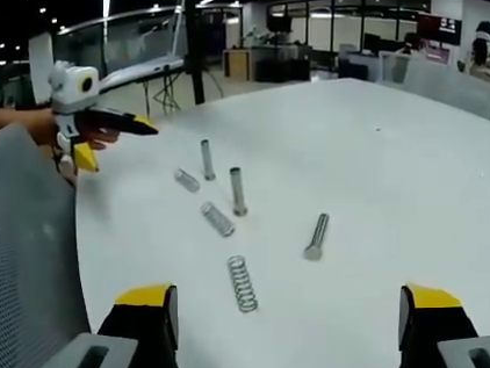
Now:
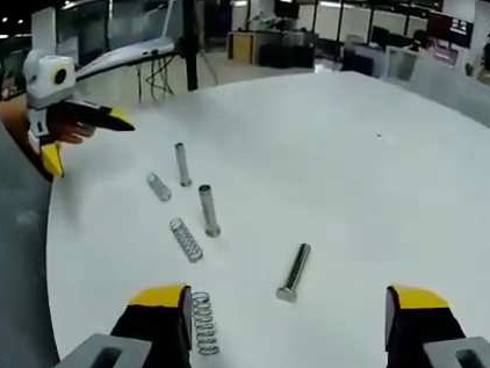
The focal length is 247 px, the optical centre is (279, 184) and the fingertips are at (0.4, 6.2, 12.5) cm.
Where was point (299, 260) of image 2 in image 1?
[320, 225]
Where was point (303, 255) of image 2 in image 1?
[323, 223]
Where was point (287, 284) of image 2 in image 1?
[313, 244]
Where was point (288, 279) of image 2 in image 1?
[312, 241]
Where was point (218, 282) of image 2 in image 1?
[251, 250]
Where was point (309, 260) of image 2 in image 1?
[328, 226]
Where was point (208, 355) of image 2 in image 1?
[247, 312]
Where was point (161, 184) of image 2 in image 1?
[190, 177]
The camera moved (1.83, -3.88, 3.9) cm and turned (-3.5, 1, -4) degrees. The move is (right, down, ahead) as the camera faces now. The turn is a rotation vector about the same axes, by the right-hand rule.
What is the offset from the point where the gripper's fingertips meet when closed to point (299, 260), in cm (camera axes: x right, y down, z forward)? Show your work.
Match in image 1: (320, 225)
Lens distortion: small
Without the rotation = (320, 225) rotated by (3.5, -1, 4) degrees = (313, 212)
Shift in y = 212 - 260 = -48 px
Pixels from centre = 212 - 184 = 28 px
Depth = (focal length * move down - pixels from centre * move ahead) / shift = (247 * (-3.88) - 28 * 3.9) / (-48) = (-958.36 - 109.2) / (-48) = -1067.56 / (-48) = 22.2 cm
Right of the camera: about 1.8 cm
Down from the camera: about 7.2 cm
Offset = (right, down, depth) - fingertips = (1.8, 7.2, 22.2) - (0.4, 6.2, 12.5) = (1.4, 1.0, 9.7) cm
Between the fingers? no
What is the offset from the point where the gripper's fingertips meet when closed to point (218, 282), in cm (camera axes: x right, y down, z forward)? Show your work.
Match in image 1: (251, 250)
Lens distortion: too large to triangulate
Estimated depth: about 20.2 cm
Right of the camera: about -5.4 cm
Down from the camera: about 8.8 cm
Offset = (right, down, depth) - fingertips = (-5.4, 8.8, 20.2) - (0.4, 6.2, 12.5) = (-5.8, 2.6, 7.7) cm
Between the fingers? no
